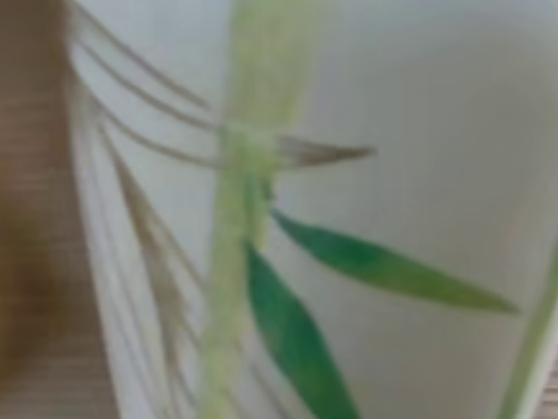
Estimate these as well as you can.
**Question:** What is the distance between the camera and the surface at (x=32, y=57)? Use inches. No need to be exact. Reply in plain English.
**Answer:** The distance from the camera to the surface at (x=32, y=57) is 5 in.

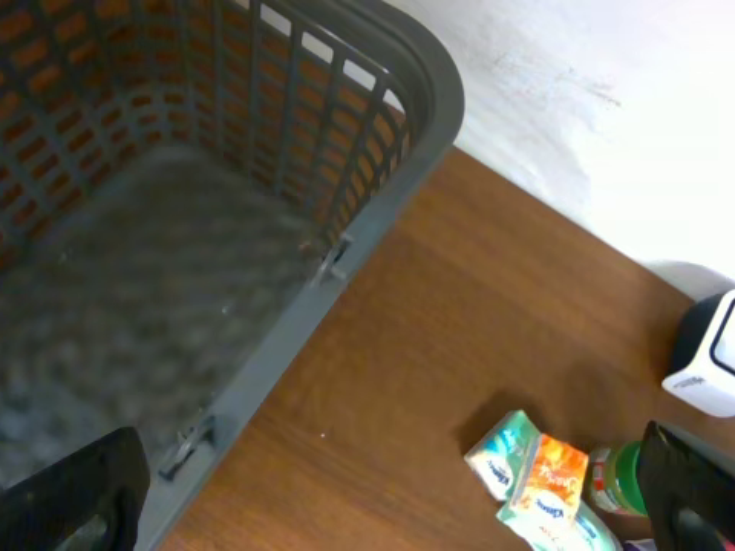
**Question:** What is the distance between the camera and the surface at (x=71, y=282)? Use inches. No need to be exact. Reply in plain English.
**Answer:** The distance from the camera to the surface at (x=71, y=282) is 18 in.

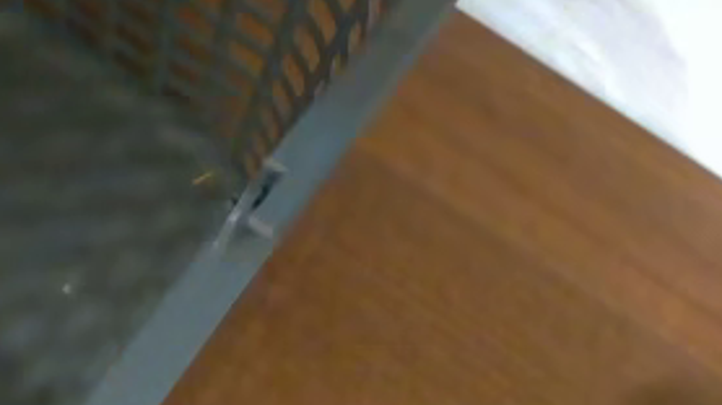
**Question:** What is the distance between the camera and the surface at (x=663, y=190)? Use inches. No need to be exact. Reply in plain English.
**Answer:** The distance from the camera to the surface at (x=663, y=190) is 25 in.

